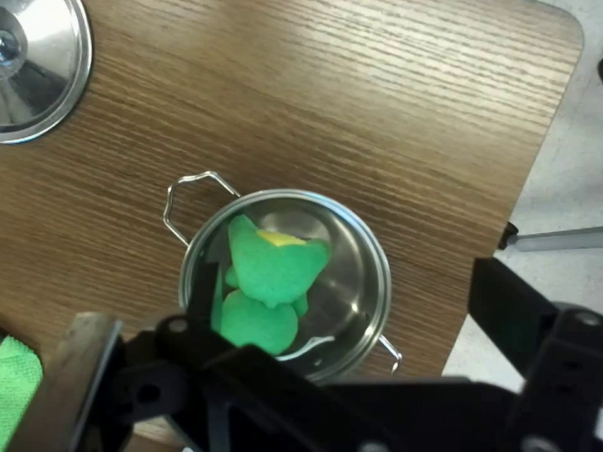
Q1. Next, the distance between the toy seen at (x=270, y=270) and point (x=252, y=271). In mm, please. Number only.
A1. 9

Q2. How far does point (x=373, y=150) sit from point (x=76, y=167) (mm)? Number only.
A2. 155

Q3. Straight-line distance, point (x=296, y=329) to point (x=498, y=280) (mm)? Number only.
A3. 120

Q4. Please tell me whether point (x=498, y=280) or point (x=296, y=329) is farther from the camera.
A4. point (x=296, y=329)

Q5. What depth does the camera see point (x=194, y=108) at (mm)? Number only.
A5. 233

